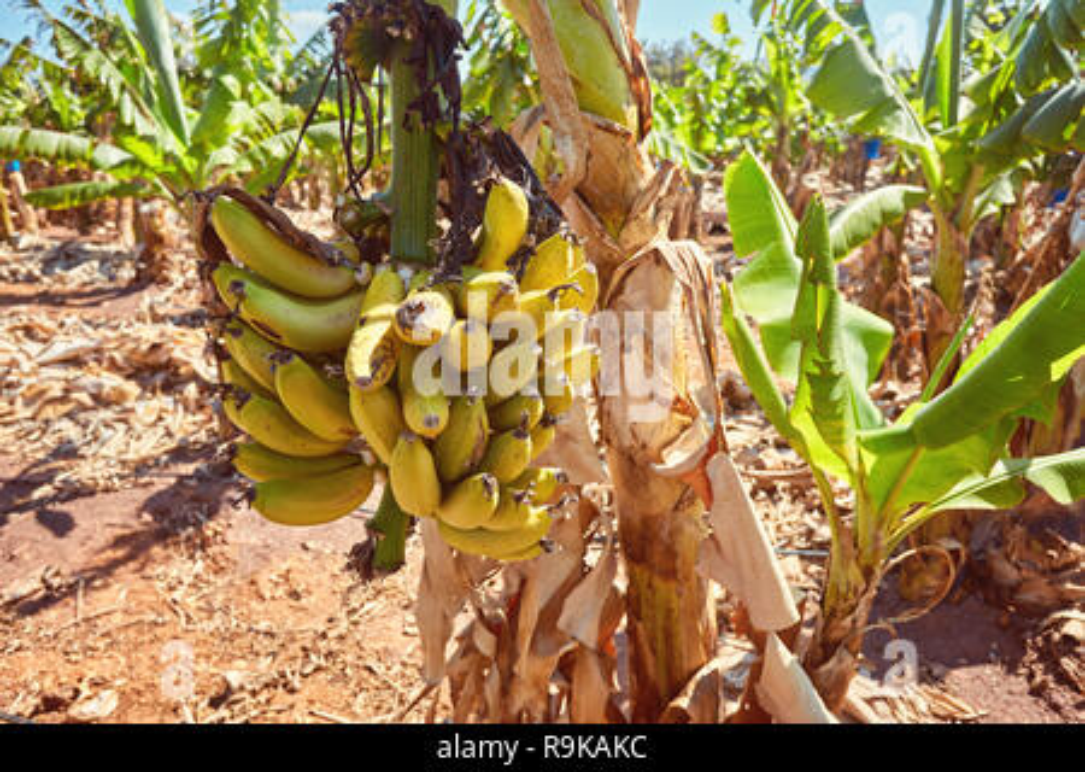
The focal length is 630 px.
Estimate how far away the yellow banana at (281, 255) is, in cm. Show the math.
Endpoints: (209, 210), (347, 292)
Actual size ≈ 20.8 cm
Size in the image = sqrt((347 - 209)^2 + (292 - 210)^2) = 161 px
Depth = focal length * actual size / size in the image = 630 * 20.8 / 161 = 81.4 cm
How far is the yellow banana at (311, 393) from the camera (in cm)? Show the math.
Endpoints: (274, 369), (358, 436)
Actual size ≈ 13.9 cm
Size in the image = sqrt((358 - 274)^2 + (436 - 369)^2) = 107 px
Depth = focal length * actual size / size in the image = 630 * 13.9 / 107 = 81.8 cm
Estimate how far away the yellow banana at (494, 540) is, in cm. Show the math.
Endpoints: (442, 539), (552, 523)
Actual size ≈ 16.1 cm
Size in the image = sqrt((552 - 442)^2 + (539 - 523)^2) = 111 px
Depth = focal length * actual size / size in the image = 630 * 16.1 / 111 = 91.4 cm
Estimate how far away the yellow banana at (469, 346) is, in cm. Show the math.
Endpoints: (466, 319), (466, 372)
Actual size ≈ 6.2 cm
Size in the image = 372 - 319 = 53 px
Depth = focal length * actual size / size in the image = 630 * 6.2 / 53 = 73.7 cm
